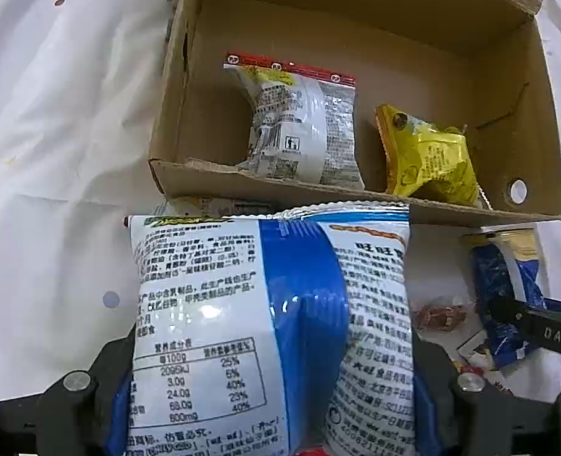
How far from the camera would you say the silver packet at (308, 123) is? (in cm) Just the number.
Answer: 22.4
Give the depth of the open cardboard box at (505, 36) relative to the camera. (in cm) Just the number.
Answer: 27.4
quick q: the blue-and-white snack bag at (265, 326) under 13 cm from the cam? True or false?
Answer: true
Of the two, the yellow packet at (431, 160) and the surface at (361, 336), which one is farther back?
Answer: yellow packet at (431, 160)
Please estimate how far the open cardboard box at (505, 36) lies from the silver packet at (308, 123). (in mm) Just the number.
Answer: 229
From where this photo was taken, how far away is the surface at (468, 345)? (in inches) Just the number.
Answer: 10.2
